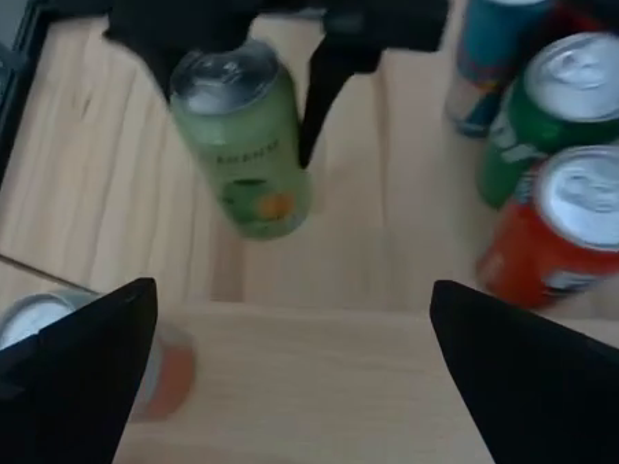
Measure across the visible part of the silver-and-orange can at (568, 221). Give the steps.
Actual span ≈ 6.4 cm
Edge pixels: (540, 164), (599, 281)
Span in pixels = √((599 − 540)² + (281 − 164)²) = 131 px
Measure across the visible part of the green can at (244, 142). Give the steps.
Actual span ≈ 5.8 cm
Edge pixels: (193, 154), (296, 131)
Span in pixels = √((296 − 193)² + (154 − 131)²) = 106 px
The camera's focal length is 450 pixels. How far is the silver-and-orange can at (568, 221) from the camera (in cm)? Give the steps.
Depth = focal length × actual span / span in pixels = 450 × 6.4 / 131 = 22.0 cm
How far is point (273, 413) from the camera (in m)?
0.28
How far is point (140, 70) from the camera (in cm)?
47.6
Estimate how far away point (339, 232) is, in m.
0.36
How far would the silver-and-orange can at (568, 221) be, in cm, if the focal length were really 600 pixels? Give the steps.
Depth = focal length × actual span / span in pixels = 600 × 6.4 / 131 = 29.3 cm
